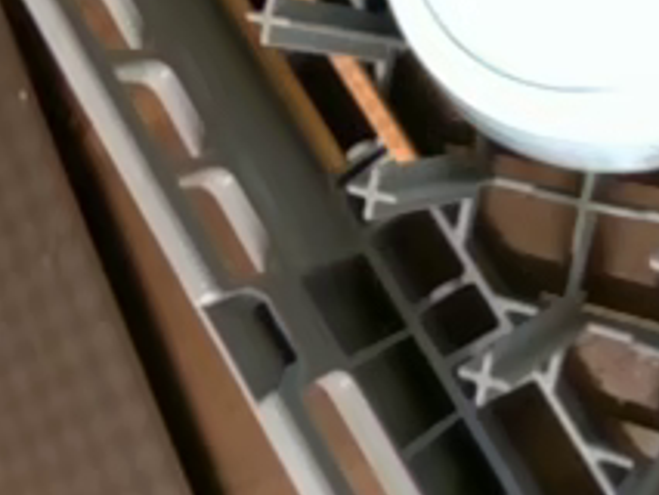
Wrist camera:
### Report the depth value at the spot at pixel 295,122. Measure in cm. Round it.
34 centimetres

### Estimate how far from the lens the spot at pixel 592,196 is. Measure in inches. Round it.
12 inches

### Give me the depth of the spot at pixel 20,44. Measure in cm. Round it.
42 centimetres

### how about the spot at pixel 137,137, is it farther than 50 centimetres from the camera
no

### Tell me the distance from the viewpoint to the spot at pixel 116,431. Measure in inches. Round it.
16 inches

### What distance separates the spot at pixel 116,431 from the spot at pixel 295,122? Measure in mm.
163 millimetres

